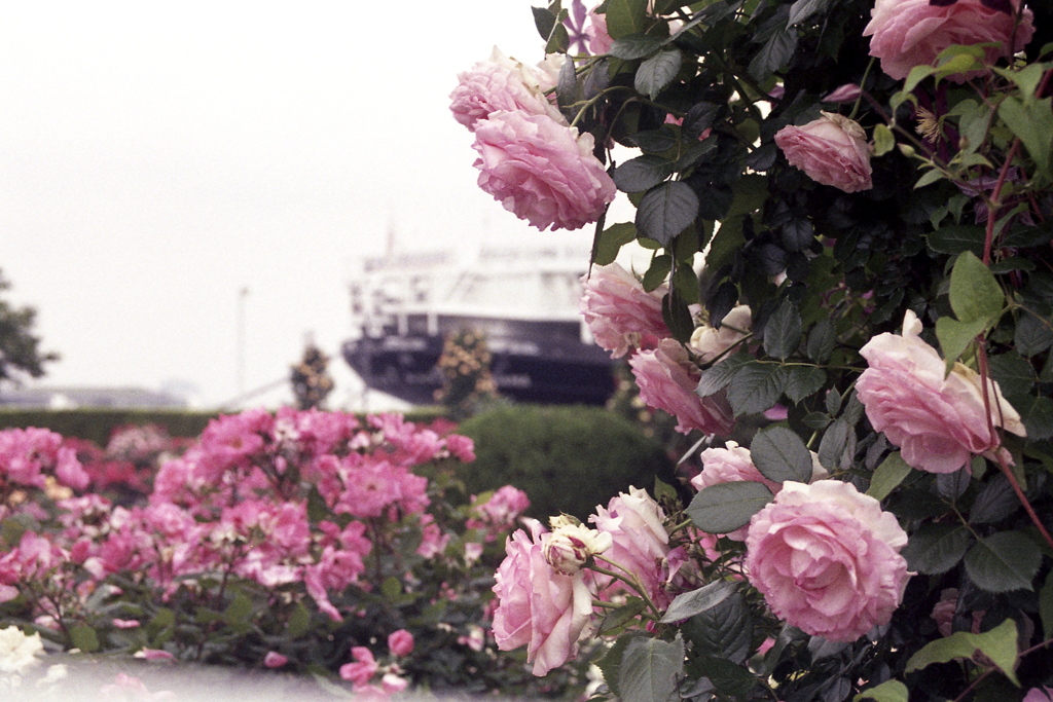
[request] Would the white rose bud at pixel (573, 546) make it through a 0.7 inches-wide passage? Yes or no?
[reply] No
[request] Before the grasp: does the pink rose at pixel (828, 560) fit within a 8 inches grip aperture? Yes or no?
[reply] Yes
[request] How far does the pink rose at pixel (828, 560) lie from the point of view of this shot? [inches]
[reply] 29.1
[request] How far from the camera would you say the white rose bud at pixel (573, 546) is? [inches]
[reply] 30.7
